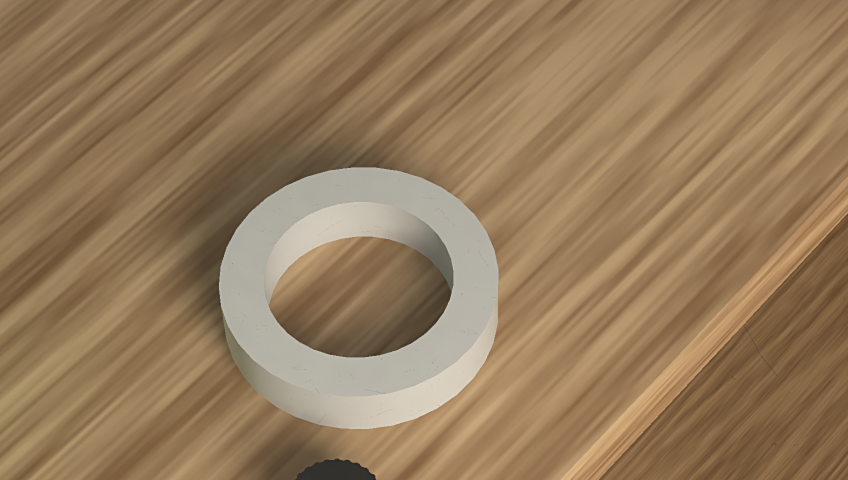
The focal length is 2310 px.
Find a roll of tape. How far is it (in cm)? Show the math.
Position in the image: (372, 378)
Opposite edges: (220, 298), (497, 298)
Size in pixels = 497 - 220 = 277 px
True size ~ 11.0 cm
Distance from the camera = focal length * true size / size in pixels = 2310 * 11.0 / 277 = 91.7 cm
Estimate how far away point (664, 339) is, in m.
0.933
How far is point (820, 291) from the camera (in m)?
1.718
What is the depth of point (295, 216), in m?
0.943
